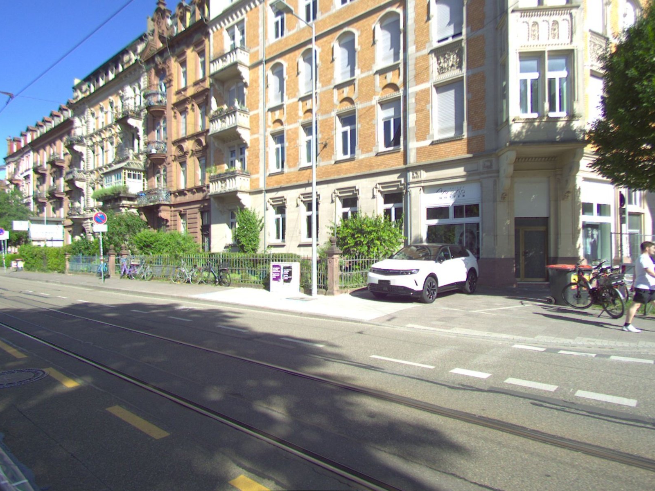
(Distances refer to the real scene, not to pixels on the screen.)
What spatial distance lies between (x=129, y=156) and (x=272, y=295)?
1116 inches

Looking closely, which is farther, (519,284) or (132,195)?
(132,195)

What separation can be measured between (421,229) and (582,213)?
596 centimetres

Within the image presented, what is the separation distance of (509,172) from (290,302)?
943cm

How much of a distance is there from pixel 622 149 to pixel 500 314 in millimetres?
5932

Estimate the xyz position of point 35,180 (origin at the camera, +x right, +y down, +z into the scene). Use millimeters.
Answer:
(-38360, -8333, 51957)

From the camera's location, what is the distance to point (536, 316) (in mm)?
9039

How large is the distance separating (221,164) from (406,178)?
13.5 meters

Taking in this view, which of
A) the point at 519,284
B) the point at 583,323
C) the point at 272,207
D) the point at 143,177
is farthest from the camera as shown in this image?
the point at 143,177

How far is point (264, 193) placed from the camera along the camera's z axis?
941 inches

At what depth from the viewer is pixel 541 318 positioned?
874cm

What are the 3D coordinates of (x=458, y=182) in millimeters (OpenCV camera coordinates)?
(5271, -2470, 16761)

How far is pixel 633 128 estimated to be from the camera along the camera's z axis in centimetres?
1018

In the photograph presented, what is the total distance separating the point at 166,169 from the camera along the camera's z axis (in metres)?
30.8

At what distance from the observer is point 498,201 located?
617 inches

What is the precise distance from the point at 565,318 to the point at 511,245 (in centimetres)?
749

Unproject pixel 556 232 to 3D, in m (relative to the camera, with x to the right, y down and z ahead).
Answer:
(8.53, -0.48, 15.65)

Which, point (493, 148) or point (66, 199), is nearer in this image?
point (493, 148)

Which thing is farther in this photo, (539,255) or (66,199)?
(66,199)

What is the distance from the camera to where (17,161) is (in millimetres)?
57455

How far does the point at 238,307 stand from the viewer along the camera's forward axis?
36.8 ft

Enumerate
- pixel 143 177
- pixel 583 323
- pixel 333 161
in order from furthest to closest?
pixel 143 177 > pixel 333 161 > pixel 583 323

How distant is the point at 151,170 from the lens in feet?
106
